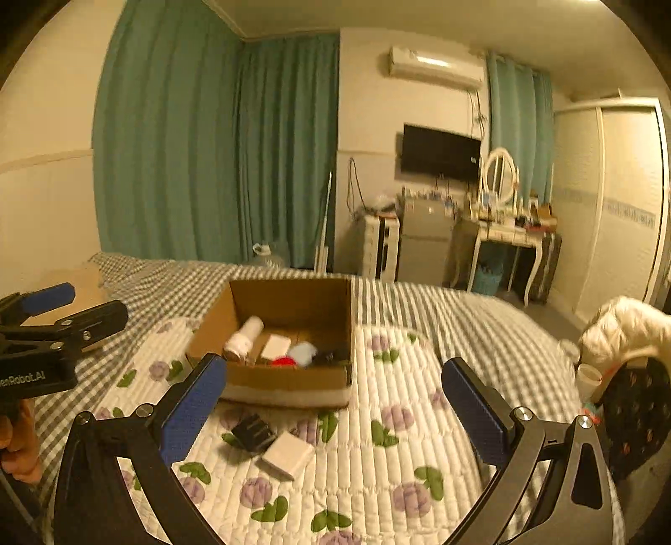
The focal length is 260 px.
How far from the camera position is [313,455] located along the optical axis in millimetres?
280

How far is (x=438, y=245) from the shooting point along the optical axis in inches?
75.97

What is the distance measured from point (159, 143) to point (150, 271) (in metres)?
0.957

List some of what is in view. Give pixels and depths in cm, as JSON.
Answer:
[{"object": "white block", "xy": [288, 455], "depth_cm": 26.3}, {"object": "black plug adapter", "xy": [250, 432], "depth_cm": 25.6}, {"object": "open cardboard box", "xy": [294, 380], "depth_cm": 29.0}]

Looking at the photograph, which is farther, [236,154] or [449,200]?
[236,154]

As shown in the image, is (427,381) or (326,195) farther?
(326,195)

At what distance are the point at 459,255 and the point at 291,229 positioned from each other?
61.75 inches

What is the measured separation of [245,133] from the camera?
2004mm

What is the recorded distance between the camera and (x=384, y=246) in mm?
1904

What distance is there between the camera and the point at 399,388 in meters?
0.360

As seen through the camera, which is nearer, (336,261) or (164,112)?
(164,112)

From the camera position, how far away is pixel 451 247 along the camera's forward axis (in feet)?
7.152

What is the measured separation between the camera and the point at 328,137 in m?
2.065

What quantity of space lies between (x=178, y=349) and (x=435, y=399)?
449mm

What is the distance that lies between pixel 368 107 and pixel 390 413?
91.36 inches

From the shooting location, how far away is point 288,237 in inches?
94.89

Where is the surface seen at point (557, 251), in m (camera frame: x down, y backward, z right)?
(-0.279, -1.722, 2.047)

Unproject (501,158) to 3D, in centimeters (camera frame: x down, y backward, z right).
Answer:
(-112.9, -181.8, 152.9)
